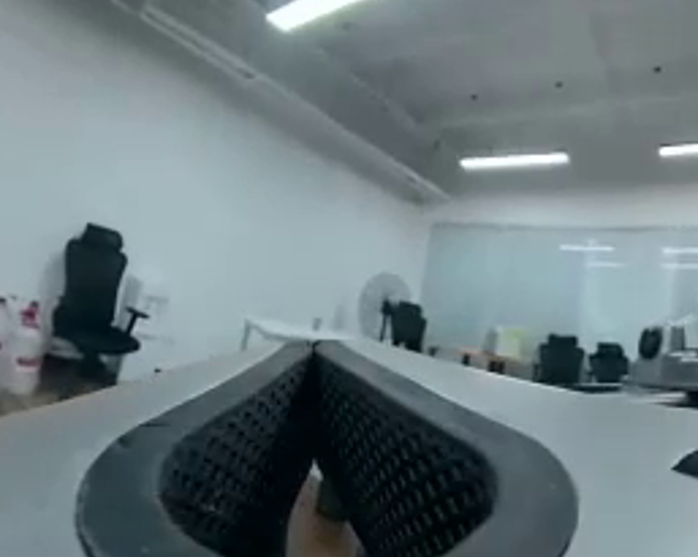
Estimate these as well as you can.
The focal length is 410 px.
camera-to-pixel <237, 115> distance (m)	3.66
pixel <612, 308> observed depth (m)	4.75
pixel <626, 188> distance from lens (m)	4.81
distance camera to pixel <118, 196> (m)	2.95
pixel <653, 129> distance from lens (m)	4.59
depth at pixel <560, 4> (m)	2.83
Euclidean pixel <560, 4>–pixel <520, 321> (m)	3.80
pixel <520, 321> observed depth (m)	5.35
